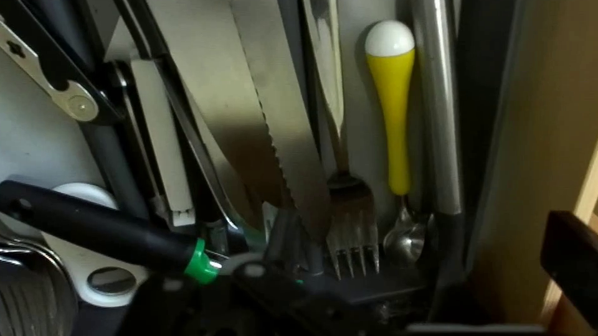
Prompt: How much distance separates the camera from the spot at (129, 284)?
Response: Approximately 33.2 cm.

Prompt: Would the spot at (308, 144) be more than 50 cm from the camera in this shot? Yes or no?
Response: No.

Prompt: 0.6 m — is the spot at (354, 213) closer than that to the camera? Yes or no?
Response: Yes.

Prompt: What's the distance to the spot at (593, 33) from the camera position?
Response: Approximately 20.0 cm.

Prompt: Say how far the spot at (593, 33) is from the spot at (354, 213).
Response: Approximately 17.2 cm.

